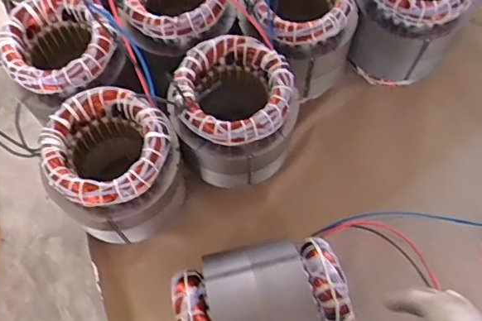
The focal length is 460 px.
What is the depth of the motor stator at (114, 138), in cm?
57.6
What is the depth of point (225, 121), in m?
0.522
